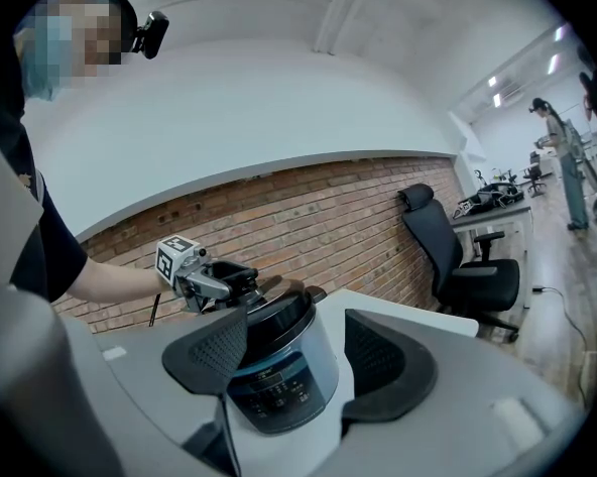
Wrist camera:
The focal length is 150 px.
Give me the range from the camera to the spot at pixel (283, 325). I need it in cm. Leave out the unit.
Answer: 18.4
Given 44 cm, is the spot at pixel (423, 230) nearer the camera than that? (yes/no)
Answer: no
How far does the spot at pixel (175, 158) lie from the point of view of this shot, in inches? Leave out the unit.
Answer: 19.6
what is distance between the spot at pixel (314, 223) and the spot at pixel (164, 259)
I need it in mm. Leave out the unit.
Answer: 650
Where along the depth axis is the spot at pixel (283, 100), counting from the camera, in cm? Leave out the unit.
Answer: 69.4
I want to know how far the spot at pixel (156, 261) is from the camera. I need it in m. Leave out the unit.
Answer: 0.239
